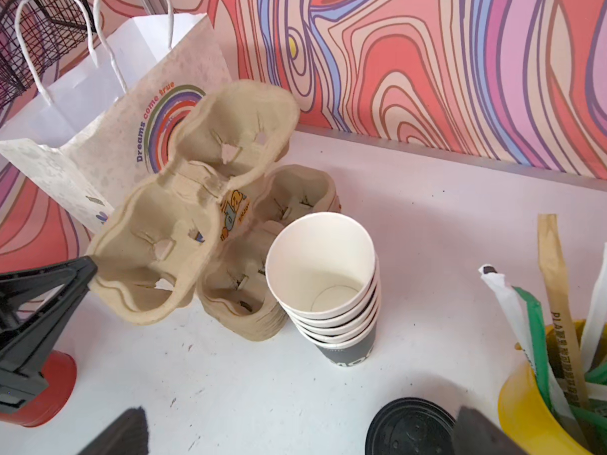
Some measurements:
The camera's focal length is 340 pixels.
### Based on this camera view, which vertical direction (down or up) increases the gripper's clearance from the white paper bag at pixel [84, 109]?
down

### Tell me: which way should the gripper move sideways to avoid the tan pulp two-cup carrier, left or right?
right

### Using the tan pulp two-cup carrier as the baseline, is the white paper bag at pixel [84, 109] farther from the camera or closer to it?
farther

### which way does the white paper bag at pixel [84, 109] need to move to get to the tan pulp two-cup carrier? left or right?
right

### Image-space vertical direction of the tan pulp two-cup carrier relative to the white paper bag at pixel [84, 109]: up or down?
down

